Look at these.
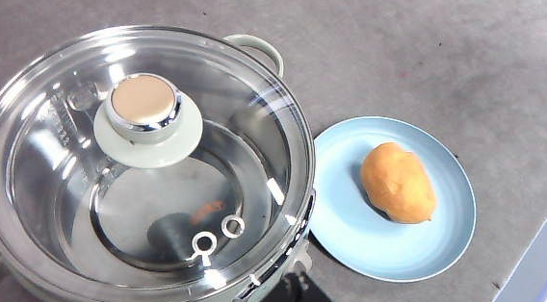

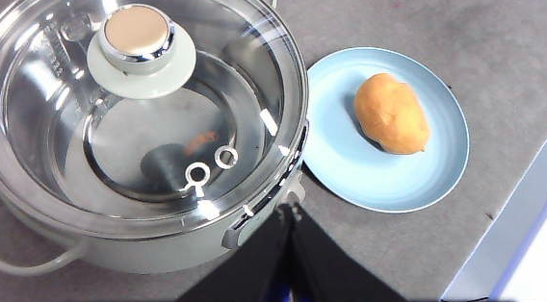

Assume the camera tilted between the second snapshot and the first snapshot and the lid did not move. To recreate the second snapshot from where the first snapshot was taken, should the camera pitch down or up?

down

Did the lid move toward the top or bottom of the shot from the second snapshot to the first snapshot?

bottom

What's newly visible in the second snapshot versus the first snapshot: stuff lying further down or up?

down

